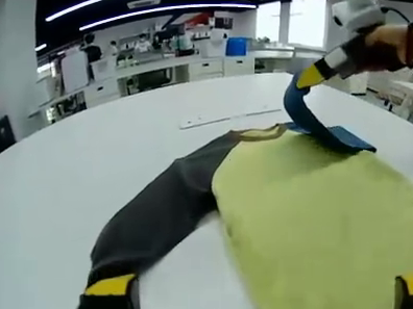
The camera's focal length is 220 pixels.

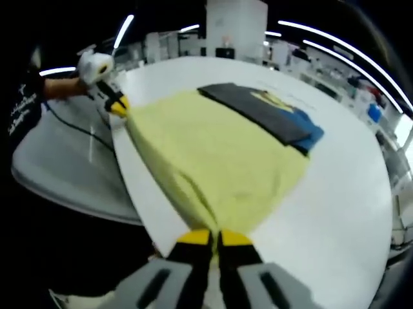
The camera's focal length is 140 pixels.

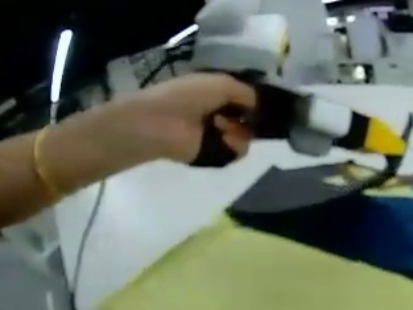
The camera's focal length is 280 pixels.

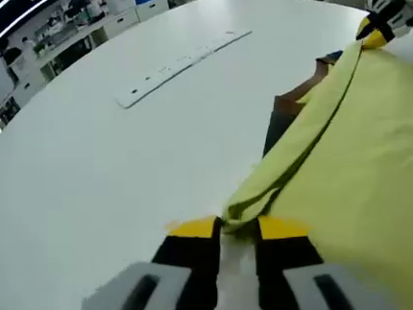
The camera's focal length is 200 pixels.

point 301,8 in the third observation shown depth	108.9 in.
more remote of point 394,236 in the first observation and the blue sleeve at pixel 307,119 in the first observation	The blue sleeve at pixel 307,119 in the first observation.
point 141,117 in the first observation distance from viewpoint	27.6 in.
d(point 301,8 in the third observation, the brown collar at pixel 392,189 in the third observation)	122.6 in.
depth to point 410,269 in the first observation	5.6 in.
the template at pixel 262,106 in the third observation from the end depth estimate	11.6 in.
